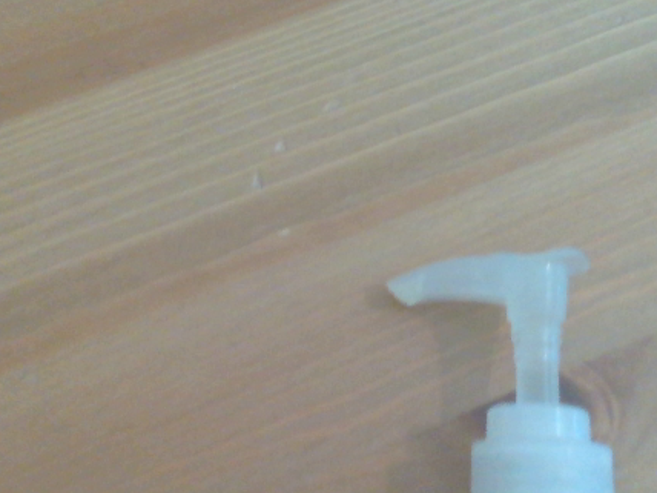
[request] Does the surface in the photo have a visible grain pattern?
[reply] Yes, lines of grain run across the surface.
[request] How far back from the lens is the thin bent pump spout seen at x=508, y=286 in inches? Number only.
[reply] 8.2
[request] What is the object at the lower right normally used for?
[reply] Dispensing liquid, such as soap or lotion.
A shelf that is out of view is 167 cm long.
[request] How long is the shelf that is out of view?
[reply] 167 cm
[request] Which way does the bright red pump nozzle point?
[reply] It's whitish, not red, and points left.
